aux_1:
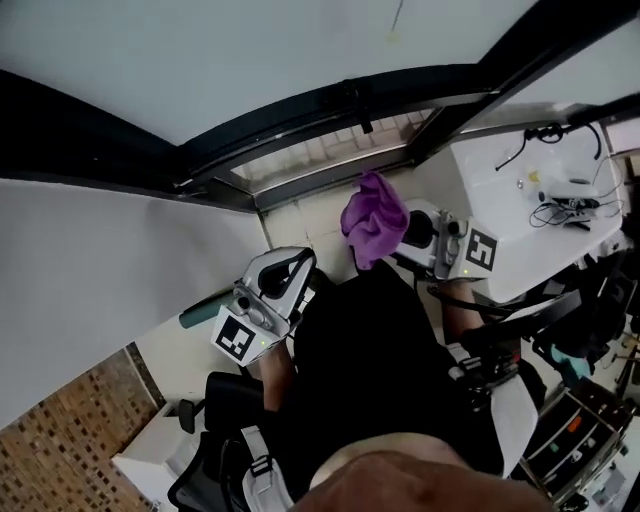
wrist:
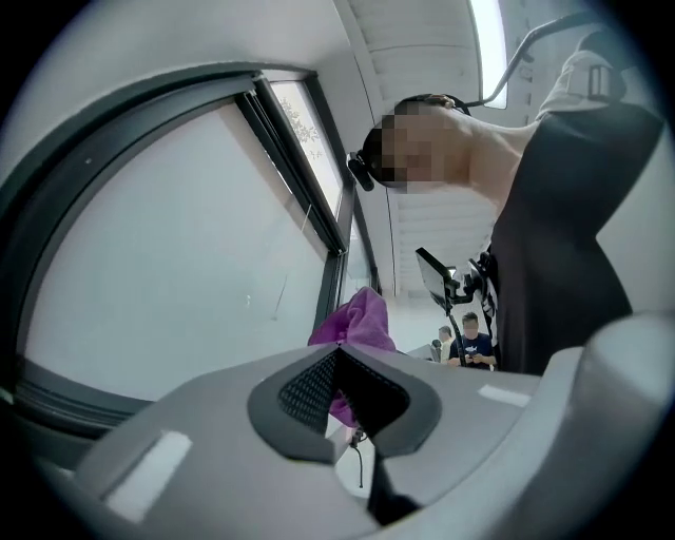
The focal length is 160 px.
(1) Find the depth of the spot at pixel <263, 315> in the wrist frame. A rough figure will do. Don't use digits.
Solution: Forty-five centimetres
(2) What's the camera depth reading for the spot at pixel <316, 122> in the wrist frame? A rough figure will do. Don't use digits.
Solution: Eighty-three centimetres
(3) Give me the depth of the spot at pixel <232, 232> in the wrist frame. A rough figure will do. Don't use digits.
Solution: Thirty-six centimetres
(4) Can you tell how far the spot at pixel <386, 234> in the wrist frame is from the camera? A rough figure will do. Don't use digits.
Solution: Two hundred eleven centimetres
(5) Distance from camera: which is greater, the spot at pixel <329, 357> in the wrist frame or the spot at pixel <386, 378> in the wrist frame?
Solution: The spot at pixel <329, 357> in the wrist frame
